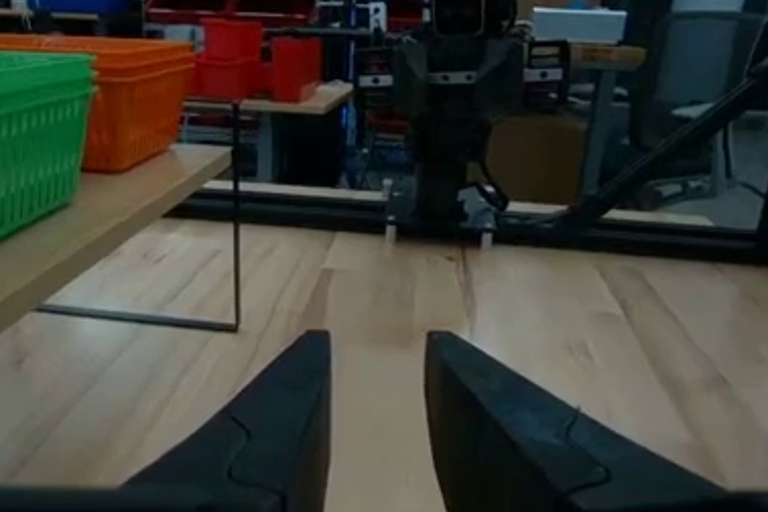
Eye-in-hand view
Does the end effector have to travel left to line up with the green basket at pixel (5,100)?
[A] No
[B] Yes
B
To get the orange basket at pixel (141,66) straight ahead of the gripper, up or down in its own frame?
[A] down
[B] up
B
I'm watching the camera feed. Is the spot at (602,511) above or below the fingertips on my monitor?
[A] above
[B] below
B
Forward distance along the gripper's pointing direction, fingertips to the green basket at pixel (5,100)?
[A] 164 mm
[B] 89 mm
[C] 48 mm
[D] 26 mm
A
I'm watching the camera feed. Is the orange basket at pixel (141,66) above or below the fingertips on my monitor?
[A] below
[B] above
B
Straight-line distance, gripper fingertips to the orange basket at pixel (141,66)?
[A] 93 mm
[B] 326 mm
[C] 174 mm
B
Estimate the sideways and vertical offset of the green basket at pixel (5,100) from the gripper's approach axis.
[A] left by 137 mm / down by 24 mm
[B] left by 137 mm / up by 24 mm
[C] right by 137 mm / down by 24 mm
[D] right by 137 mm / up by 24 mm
B
